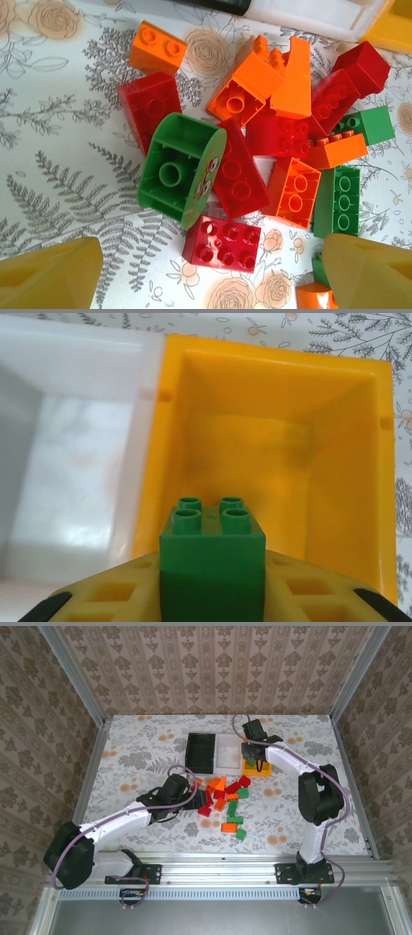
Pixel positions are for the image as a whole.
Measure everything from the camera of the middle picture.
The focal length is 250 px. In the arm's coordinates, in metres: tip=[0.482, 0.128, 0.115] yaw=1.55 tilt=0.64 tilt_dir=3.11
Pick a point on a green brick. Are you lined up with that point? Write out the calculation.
Green brick: pixel (212, 552)
Spot straight below the gripper: (210, 563)
Gap right in the picture ≈ 0.001 m
Gap up in the picture ≈ 0.007 m
Picture right, in the arm's axes = (cos(yaw), sin(yaw)) = (cos(1.55), sin(1.55)) = (0.021, 1.000)
Picture up, in the arm's axes = (-sin(yaw), cos(yaw)) = (-1.000, 0.021)
Move = gap right × picture right + gap up × picture up = 0.001 × (0.021, 1.000) + 0.007 × (-1.000, 0.021) = (-0.007, 0.001) m
New position = tip + move = (0.482, 0.128) + (-0.007, 0.001) = (0.475, 0.129) m
Distance to move = √((-0.007)² + 0.001²) = 0.007 m
Lined up (within 0.02 m)? 0.007 < 0.02, so yes
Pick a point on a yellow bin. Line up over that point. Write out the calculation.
Yellow bin: pixel (341, 442)
Spot straight below the gripper: (210, 563)
Gap right in the picture ≈ 0.086 m
Gap up in the picture ≈ 0.063 m
Picture right, in the arm's axes = (cos(yaw), sin(yaw)) = (cos(1.55), sin(1.55)) = (0.021, 1.000)
Picture up, in the arm's axes = (-sin(yaw), cos(yaw)) = (-1.000, 0.021)
Move = gap right × picture right + gap up × picture up = 0.086 × (0.021, 1.000) + 0.063 × (-1.000, 0.021) = (-0.061, 0.087) m
New position = tip + move = (0.482, 0.128) + (-0.061, 0.087) = (0.421, 0.215) m
Distance to move = √((-0.061)² + 0.087²) = 0.106 m
Lined up to begin with (within 0.02 m)? 0.106 ≥ 0.02, so no
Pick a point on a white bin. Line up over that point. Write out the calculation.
White bin: pixel (78, 442)
Spot straight below the gripper: (210, 563)
Gap right in the picture ≈ -0.102 m
Gap up in the picture ≈ 0.077 m
Picture right, in the arm's axes = (cos(yaw), sin(yaw)) = (cos(1.55), sin(1.55)) = (0.021, 1.000)
Picture up, in the arm's axes = (-sin(yaw), cos(yaw)) = (-1.000, 0.021)
Move = gap right × picture right + gap up × picture up = -0.102 × (0.021, 1.000) + 0.077 × (-1.000, 0.021) = (-0.079, -0.100) m
New position = tip + move = (0.482, 0.128) + (-0.079, -0.100) = (0.403, 0.028) m
Distance to move = √((-0.079)² + (-0.100)²) = 0.127 m
Lined up to begin with (within 0.02 m)? 0.127 ≥ 0.02, so no
